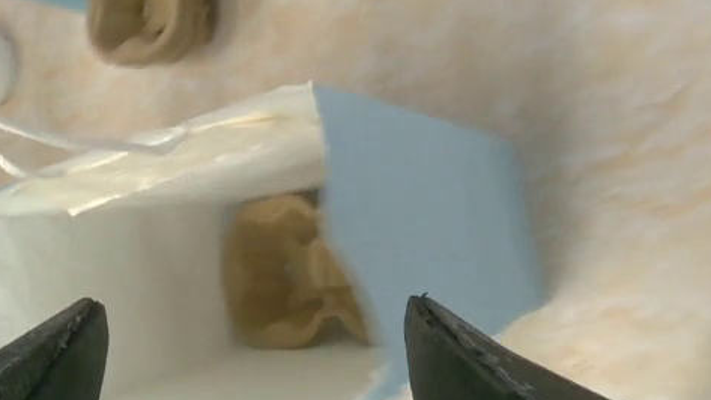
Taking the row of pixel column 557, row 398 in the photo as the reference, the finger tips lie above it.
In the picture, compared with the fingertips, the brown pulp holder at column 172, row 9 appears higher.
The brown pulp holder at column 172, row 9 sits 41 cm from the gripper's fingertips.
